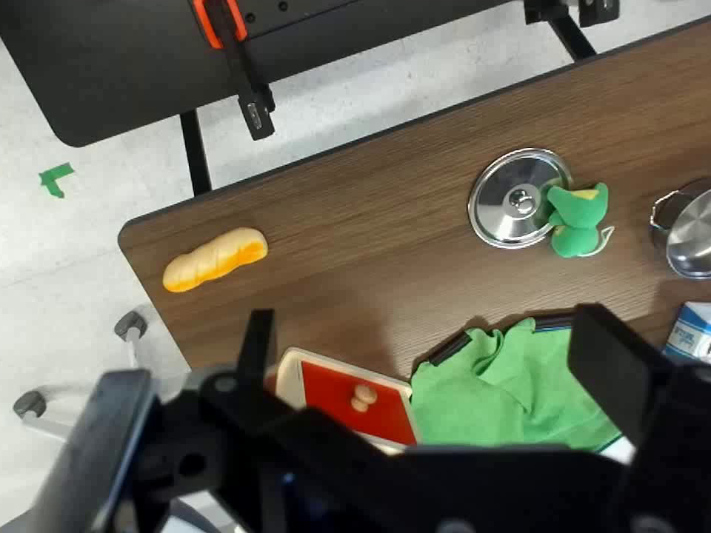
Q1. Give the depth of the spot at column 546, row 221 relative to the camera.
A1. Somewhere near 55.0 cm.

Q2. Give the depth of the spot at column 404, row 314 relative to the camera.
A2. Somewhere near 56.7 cm.

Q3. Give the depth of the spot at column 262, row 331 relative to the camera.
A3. Somewhere near 13.5 cm.

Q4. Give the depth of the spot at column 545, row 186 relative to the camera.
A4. Somewhere near 53.1 cm.

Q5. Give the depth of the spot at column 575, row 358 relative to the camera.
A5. Somewhere near 16.2 cm.

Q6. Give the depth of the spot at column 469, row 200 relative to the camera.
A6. Somewhere near 52.3 cm.

